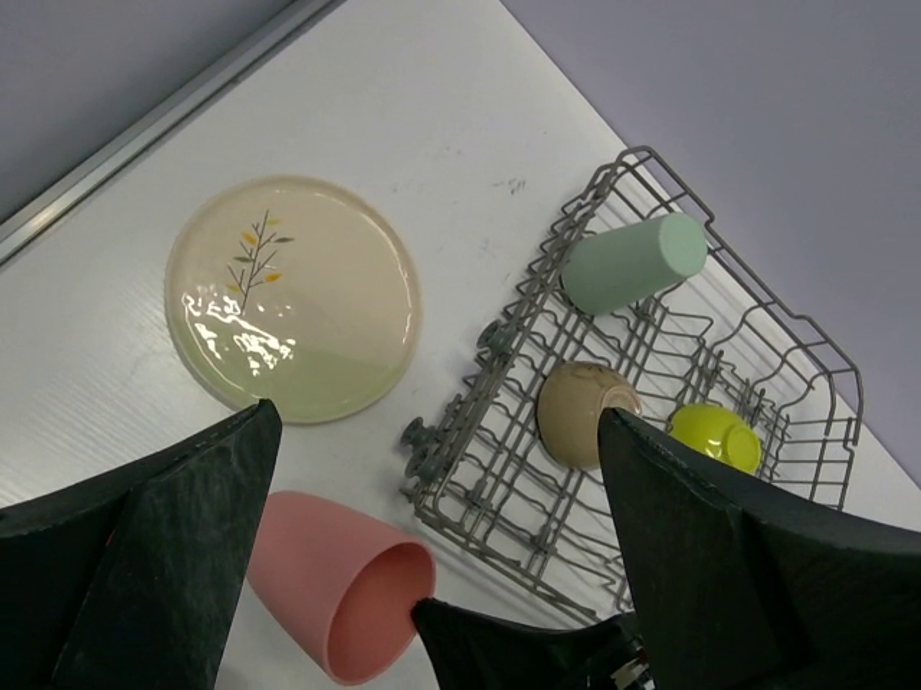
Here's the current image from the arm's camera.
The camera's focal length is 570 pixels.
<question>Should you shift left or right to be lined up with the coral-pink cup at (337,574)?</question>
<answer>Left</answer>
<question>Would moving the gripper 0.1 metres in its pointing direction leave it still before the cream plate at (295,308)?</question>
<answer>Yes</answer>
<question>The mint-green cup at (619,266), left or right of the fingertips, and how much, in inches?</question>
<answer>Right by 6.1 inches</answer>
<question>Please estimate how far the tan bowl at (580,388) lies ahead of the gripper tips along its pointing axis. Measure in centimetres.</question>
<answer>23.1 centimetres</answer>
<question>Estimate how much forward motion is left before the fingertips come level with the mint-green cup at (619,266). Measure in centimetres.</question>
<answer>32.1 centimetres</answer>
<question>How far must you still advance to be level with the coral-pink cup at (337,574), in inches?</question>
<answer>0.3 inches</answer>
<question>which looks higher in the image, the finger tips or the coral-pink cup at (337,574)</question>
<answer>The finger tips</answer>
